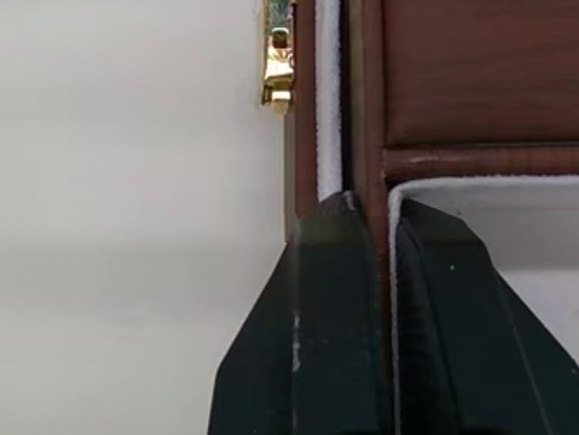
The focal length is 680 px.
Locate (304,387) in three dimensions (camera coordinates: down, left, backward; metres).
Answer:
(0.015, -0.001, -0.062)

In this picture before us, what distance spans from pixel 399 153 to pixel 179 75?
9.1cm

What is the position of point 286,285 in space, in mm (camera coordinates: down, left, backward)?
(7, 0, -74)

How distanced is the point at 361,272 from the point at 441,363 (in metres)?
0.01

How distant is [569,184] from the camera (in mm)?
91

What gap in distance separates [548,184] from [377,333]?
0.128ft

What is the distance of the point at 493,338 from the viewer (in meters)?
0.07

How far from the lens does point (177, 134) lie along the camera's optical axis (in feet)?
0.53

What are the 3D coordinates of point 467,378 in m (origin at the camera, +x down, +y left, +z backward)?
(0.015, -0.016, -0.063)

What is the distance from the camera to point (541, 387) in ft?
0.21

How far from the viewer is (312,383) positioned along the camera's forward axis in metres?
0.06

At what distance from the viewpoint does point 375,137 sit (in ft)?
0.29

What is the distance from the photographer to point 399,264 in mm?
82

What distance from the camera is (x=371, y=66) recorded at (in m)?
0.09

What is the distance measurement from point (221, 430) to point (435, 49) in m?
0.06

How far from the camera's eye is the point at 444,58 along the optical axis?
0.302 feet
